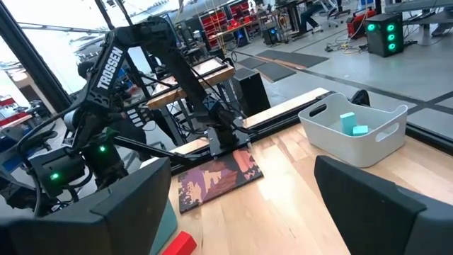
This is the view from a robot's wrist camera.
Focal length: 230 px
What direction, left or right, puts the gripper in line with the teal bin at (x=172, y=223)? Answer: Left.
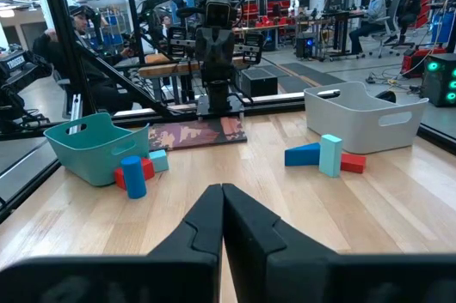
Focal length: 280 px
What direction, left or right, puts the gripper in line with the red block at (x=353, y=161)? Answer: Right.
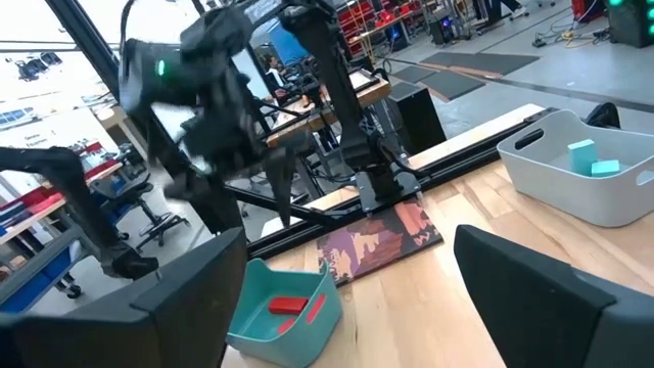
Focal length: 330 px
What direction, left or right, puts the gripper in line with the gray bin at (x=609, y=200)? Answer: Right.
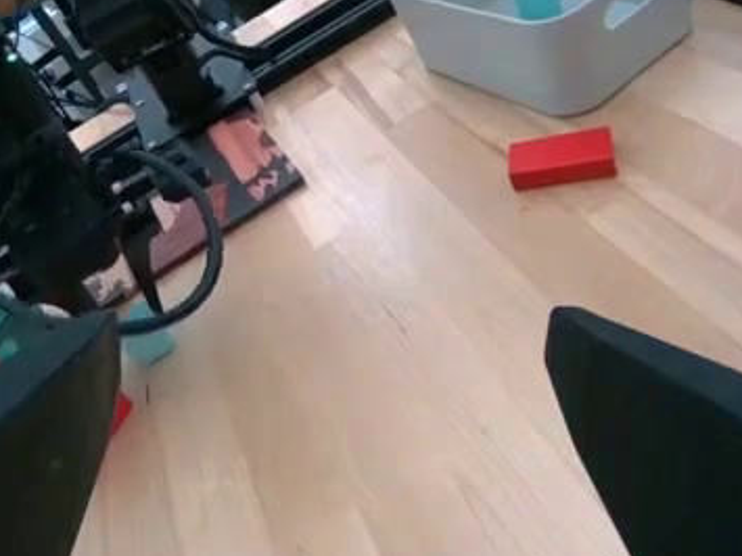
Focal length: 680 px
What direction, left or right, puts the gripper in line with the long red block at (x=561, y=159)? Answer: Right.
